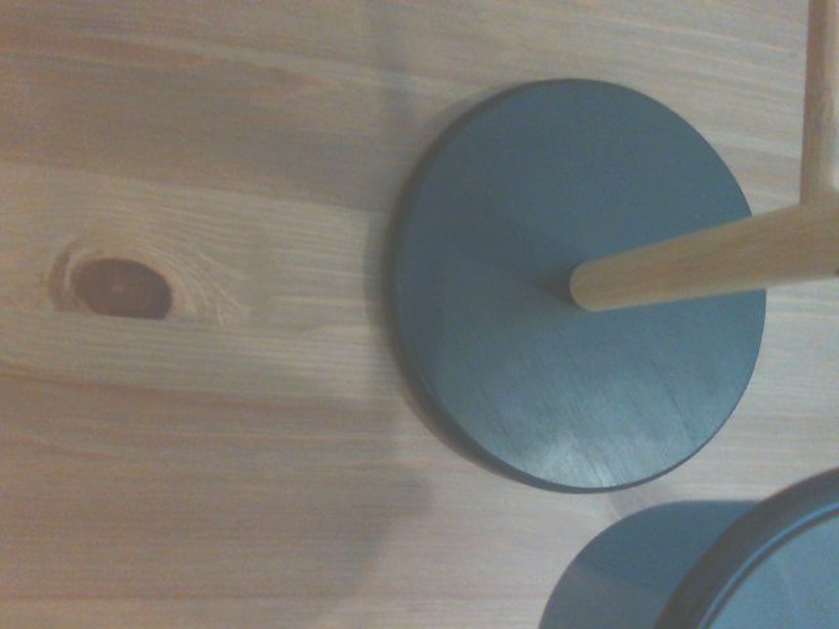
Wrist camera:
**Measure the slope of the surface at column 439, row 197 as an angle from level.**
3°

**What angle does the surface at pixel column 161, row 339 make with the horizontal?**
0°

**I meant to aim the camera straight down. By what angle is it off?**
16°

